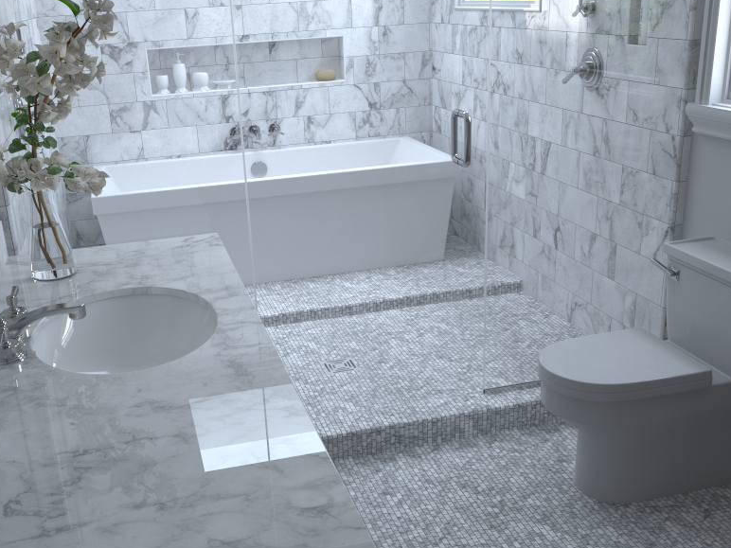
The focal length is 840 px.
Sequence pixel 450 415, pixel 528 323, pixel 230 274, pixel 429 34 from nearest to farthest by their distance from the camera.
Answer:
pixel 230 274 < pixel 450 415 < pixel 528 323 < pixel 429 34

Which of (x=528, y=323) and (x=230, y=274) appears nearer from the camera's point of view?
(x=230, y=274)

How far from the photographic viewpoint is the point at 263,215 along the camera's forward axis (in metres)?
5.67

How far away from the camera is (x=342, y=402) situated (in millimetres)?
4662

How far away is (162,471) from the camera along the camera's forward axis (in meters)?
1.28

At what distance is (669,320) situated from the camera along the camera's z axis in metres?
2.84

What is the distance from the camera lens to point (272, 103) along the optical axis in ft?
21.2

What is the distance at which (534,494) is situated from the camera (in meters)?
2.72

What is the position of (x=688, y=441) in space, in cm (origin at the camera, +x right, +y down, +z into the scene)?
(100, 52, 265)

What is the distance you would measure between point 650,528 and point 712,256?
0.85 m

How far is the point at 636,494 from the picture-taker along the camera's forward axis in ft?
8.73

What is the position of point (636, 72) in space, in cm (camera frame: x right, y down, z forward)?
(176, -131, 563)

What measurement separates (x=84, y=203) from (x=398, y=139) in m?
2.49

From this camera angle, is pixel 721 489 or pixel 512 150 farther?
pixel 512 150

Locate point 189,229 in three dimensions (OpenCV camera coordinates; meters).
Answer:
(-1.19, -0.30, 5.65)

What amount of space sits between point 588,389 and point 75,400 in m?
1.51

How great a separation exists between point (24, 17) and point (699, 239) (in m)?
4.93

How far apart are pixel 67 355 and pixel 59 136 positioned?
491cm

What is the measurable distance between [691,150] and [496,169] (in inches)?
122

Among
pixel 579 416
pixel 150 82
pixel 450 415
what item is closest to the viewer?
pixel 579 416

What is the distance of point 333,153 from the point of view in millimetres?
6481

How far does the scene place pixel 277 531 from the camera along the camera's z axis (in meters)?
1.13

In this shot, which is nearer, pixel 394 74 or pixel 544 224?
pixel 544 224
